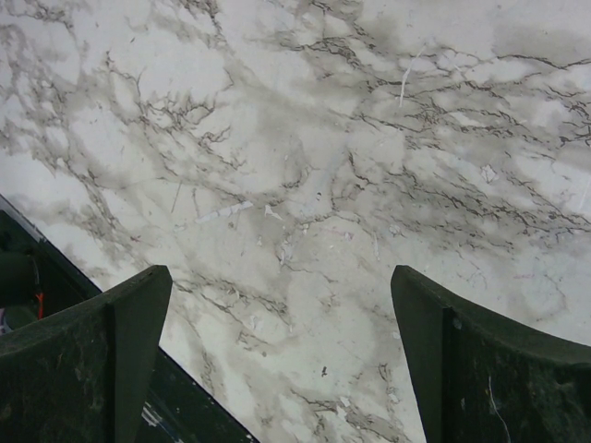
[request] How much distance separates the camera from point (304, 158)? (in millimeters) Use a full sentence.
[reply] In camera coordinates, point (304, 158) has a depth of 303 millimeters.
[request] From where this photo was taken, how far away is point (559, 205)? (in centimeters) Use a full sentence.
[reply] In this image, the depth of point (559, 205) is roughly 23.0 centimeters.
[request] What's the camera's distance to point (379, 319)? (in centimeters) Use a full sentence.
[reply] Measured from the camera, point (379, 319) is 28.3 centimeters away.
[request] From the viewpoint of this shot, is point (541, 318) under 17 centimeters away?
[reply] No.
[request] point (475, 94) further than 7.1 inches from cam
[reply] Yes.
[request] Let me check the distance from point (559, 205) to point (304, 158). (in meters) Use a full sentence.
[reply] Going straight from point (559, 205) to point (304, 158) covers 0.168 meters.
